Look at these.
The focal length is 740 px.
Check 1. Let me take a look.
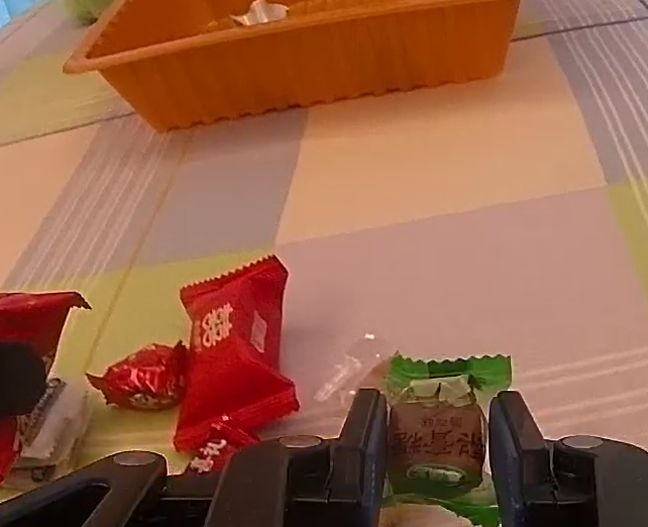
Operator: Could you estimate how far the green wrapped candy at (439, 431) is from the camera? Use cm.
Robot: 14.2
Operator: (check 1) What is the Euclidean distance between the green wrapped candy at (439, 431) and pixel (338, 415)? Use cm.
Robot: 10.7
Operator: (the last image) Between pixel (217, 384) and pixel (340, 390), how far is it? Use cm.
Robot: 4.1
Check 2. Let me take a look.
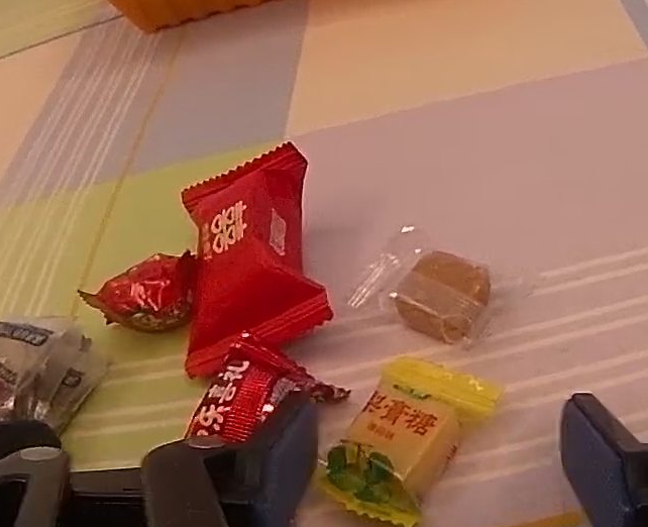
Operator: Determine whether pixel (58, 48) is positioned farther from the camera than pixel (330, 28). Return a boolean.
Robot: True
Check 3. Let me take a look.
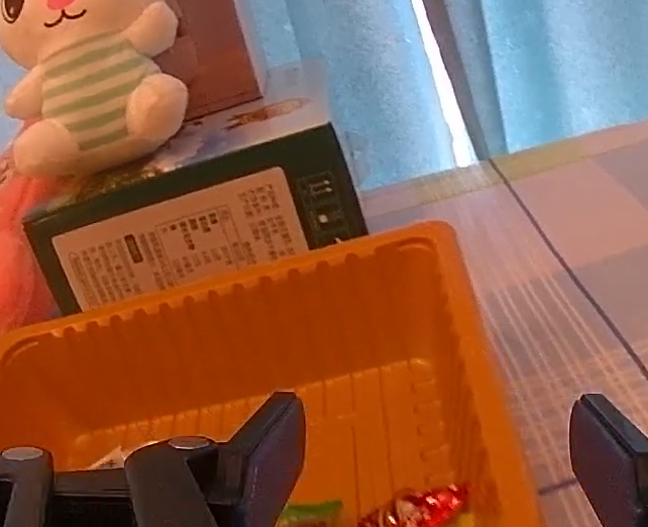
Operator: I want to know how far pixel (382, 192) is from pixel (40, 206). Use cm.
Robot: 32.1
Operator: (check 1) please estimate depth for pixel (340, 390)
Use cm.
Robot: 24.6
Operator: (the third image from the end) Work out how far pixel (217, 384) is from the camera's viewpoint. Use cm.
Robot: 24.6
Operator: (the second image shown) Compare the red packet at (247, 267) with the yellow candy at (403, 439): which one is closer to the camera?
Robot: yellow candy
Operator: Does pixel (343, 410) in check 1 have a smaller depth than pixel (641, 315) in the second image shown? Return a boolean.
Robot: False
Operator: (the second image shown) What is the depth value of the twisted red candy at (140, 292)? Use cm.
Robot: 22.6
